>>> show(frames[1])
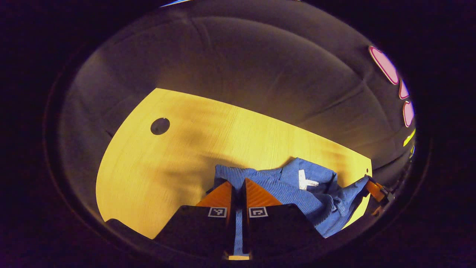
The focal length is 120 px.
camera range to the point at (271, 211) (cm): 7.1
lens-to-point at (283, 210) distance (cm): 7.0
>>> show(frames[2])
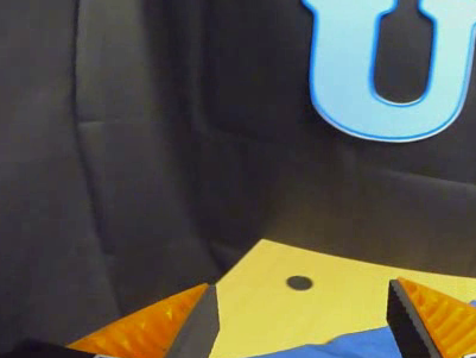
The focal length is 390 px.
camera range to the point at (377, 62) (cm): 57.8
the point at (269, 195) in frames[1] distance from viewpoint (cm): 10.1
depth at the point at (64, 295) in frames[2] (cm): 74.2
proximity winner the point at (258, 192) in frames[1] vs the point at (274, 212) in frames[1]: point at (274, 212) in frames[1]
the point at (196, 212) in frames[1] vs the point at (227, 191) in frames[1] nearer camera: point at (196, 212) in frames[1]
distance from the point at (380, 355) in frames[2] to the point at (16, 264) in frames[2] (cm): 67.3
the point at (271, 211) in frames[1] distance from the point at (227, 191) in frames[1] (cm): 5.5
